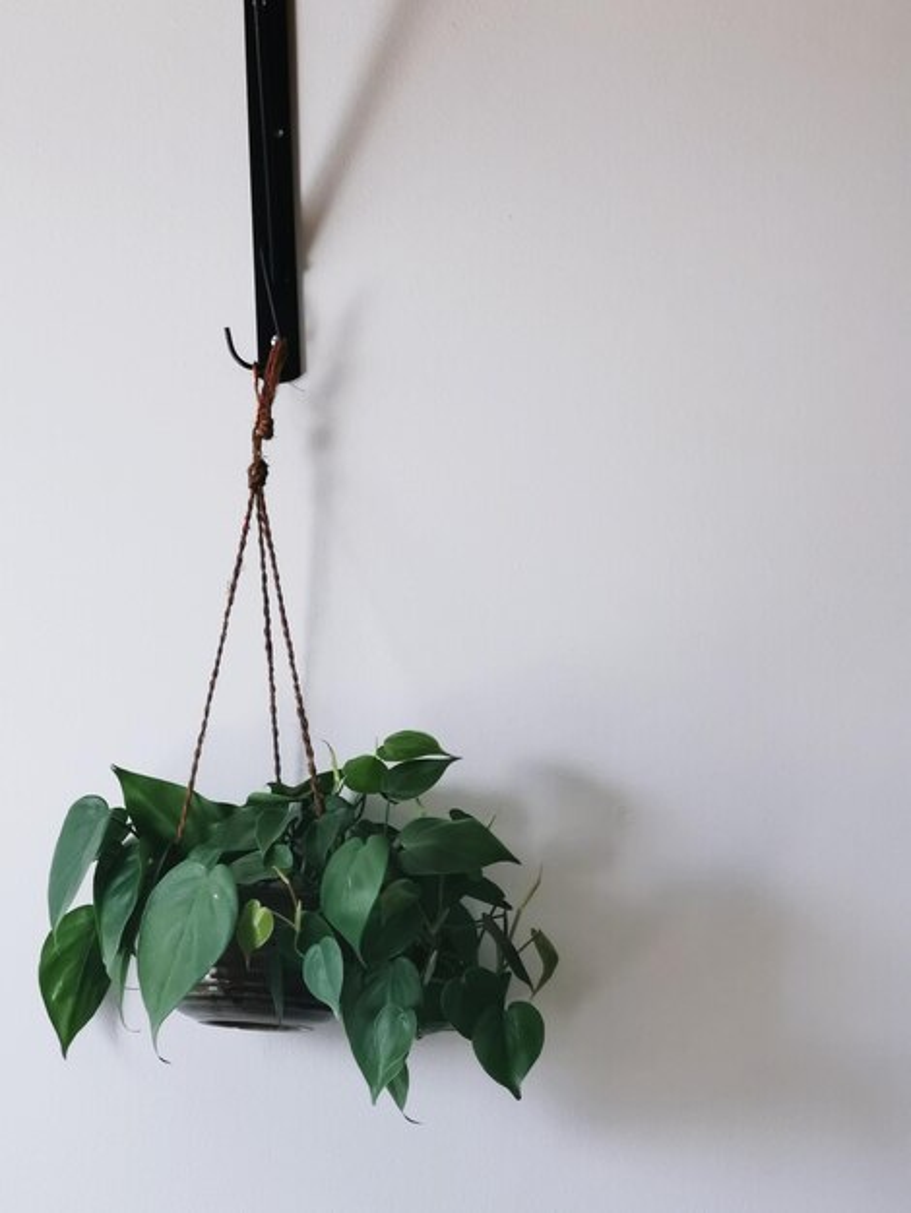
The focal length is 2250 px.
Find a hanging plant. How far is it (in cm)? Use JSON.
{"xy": [295, 888], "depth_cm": 138.7}
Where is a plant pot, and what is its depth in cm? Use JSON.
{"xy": [251, 998], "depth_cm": 139.5}
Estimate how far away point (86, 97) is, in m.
1.563
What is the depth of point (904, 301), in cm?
145.2
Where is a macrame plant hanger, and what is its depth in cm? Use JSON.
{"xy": [266, 576], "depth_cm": 149.3}
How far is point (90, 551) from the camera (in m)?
1.544
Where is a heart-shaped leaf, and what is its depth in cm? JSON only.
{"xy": [183, 934], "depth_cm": 134.7}
